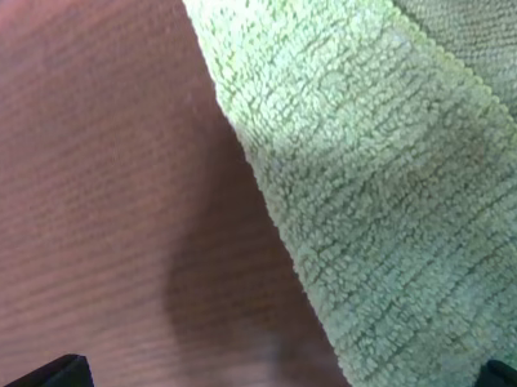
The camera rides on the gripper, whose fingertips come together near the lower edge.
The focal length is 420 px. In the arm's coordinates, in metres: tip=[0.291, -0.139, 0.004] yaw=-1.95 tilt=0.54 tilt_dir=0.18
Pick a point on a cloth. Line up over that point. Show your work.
Cloth: pixel (467, 265)
Spot straight below the gripper: (296, 359)
Error right in the image ≈ 0.041 m
Error up in the image ≈ 0.027 m
Image right, in the arm's axes = (cos(yaw), sin(yaw)) = (cos(-1.95), sin(-1.95)) = (-0.370, -0.929)
Image up, in the arm's axes = (-sin(yaw), cos(yaw)) = (0.929, -0.370)
Move = error right · image right + error up · image up = 0.041 · (-0.370, -0.929) + 0.027 · (0.929, -0.370) = (0.010, -0.048) m
Goal = tip + move = (0.291, -0.139) + (0.010, -0.048) = (0.301, -0.187) m
Distance to move = √(0.010² + (-0.048)²) = 0.049 m
Already lined up (within 0.02 m)? 0.049 ≥ 0.02, so no
